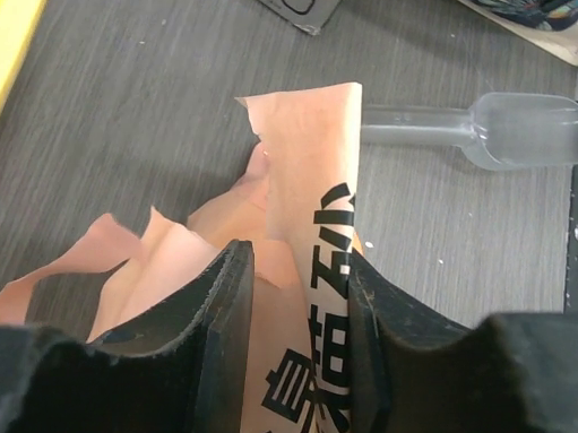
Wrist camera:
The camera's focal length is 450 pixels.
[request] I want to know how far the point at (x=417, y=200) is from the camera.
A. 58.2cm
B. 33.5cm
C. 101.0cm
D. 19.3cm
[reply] B.
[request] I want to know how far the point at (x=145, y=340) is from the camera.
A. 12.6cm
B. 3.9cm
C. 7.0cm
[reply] C.
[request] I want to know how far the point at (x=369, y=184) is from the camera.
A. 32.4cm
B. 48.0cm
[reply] A.
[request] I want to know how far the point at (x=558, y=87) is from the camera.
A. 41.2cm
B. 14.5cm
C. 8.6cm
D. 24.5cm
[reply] A.
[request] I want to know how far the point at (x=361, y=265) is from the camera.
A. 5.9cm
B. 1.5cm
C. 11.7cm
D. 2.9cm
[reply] C.
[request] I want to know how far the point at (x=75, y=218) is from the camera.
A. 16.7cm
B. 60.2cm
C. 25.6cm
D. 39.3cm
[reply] C.
